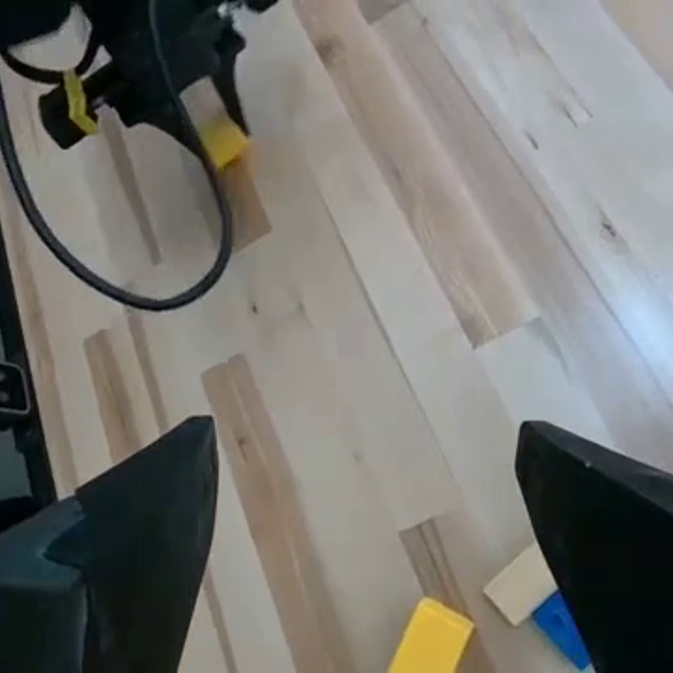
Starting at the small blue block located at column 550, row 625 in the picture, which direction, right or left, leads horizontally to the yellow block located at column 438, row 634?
left
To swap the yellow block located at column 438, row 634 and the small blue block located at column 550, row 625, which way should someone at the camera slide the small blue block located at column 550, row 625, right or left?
left
